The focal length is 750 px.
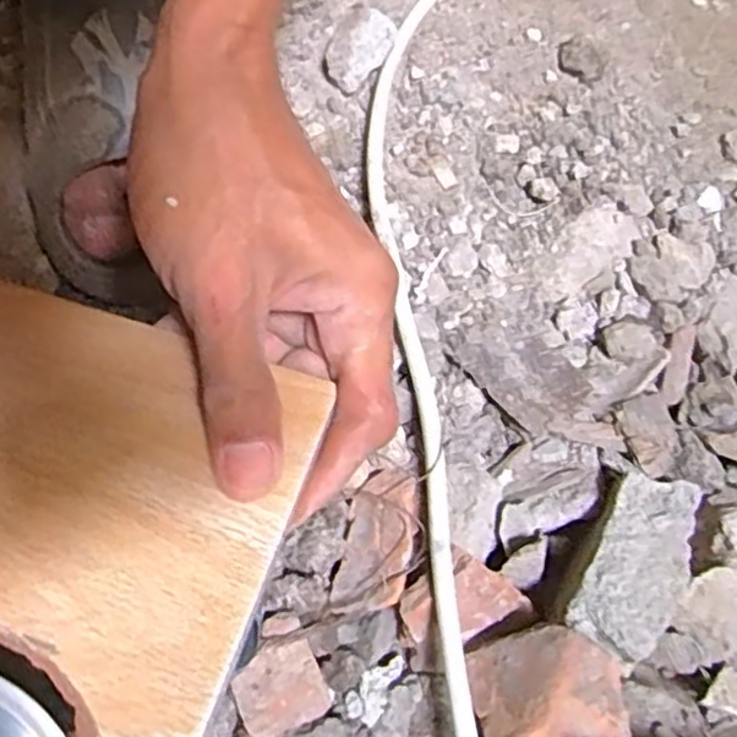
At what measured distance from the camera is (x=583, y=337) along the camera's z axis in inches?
15.47

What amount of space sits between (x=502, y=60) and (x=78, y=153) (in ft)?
0.894

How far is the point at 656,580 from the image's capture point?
0.313m

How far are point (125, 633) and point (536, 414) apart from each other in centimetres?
21.8

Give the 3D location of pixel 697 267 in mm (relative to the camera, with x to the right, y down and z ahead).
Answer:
(182, -56, 415)

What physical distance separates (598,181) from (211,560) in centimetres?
31.2

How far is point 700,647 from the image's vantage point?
0.333m

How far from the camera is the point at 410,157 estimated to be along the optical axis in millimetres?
441

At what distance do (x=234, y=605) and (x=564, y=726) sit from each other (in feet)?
0.471

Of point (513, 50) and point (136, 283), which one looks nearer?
point (136, 283)

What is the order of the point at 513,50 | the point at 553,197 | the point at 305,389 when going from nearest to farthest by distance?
the point at 305,389
the point at 553,197
the point at 513,50

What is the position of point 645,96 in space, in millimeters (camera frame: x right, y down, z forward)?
(174, -171, 471)

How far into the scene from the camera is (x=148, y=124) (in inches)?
9.13

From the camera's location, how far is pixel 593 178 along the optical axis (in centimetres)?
42.6

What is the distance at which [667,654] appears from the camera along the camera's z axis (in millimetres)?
343

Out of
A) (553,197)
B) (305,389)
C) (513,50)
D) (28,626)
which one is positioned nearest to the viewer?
(28,626)

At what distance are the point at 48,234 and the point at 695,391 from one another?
0.331m

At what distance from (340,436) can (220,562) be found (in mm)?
56

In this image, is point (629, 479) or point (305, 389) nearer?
point (305, 389)

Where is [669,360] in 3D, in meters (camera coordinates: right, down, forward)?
(0.155, -0.004, 0.388)

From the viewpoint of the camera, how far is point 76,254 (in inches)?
14.31

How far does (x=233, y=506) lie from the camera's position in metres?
0.242
